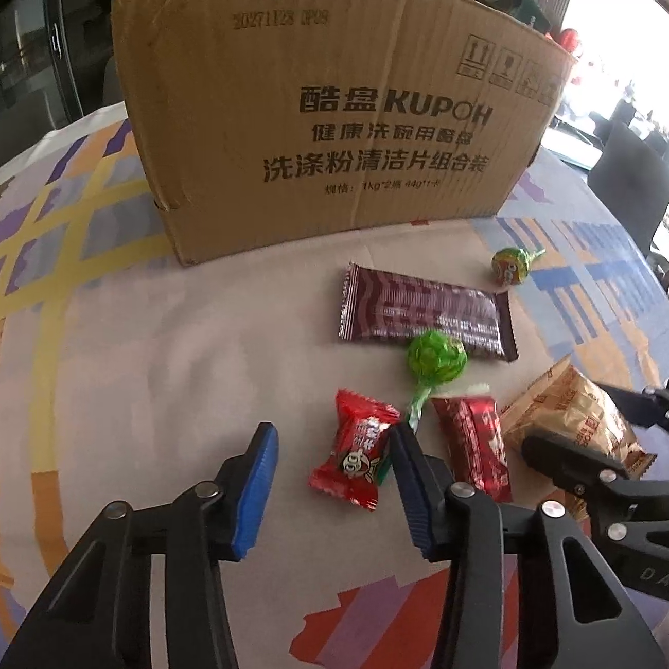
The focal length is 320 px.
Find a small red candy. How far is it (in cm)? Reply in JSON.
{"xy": [347, 475], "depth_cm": 11.2}
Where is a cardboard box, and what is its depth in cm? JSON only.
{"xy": [289, 119], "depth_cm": 10.2}
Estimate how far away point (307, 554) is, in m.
0.106
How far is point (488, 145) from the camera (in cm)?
13.8
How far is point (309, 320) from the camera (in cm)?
15.2
